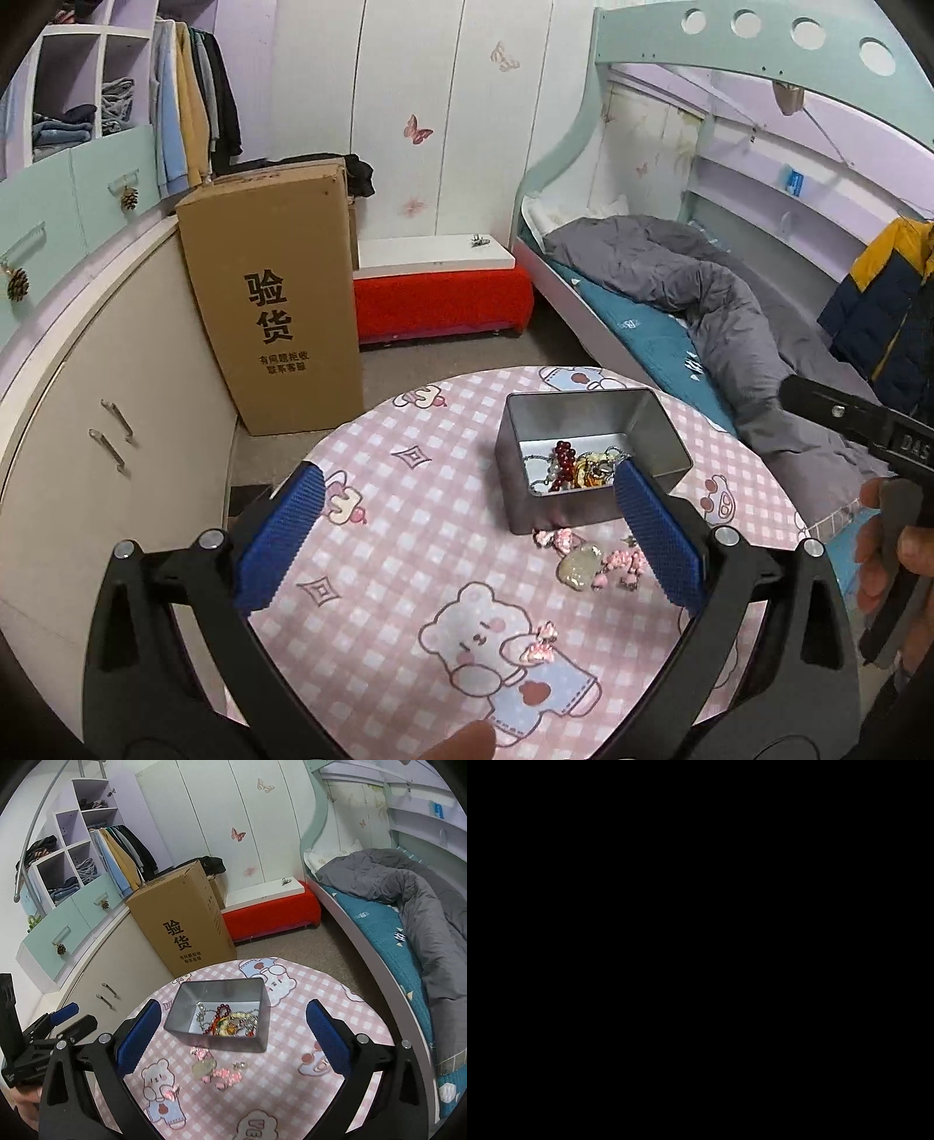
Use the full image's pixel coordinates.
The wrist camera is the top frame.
Of the surface at <503, 333> and the round table at pixel <362, 591>, the one nearer the lens is the round table at pixel <362, 591>.
The camera is separated from the small pink hair clip at pixel <540, 640> by 0.190 metres.
In this image, the depth of the surface at <270, 147> is roughly 1.090 metres.
